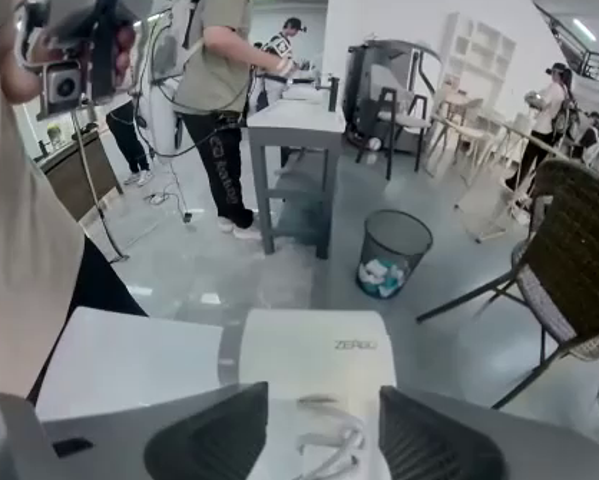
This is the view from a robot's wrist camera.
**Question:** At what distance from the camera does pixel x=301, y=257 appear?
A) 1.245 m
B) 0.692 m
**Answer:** A)

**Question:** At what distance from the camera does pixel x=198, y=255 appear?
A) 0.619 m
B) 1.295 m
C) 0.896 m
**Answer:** B)

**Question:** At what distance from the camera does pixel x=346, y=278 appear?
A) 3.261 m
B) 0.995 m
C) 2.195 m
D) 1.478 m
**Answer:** B)

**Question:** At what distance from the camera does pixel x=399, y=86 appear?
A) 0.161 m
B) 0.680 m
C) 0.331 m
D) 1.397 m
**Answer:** D)

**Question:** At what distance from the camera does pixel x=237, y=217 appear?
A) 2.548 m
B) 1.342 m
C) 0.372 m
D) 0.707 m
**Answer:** B)

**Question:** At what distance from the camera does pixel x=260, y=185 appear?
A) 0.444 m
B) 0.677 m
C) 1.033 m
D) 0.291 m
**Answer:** C)

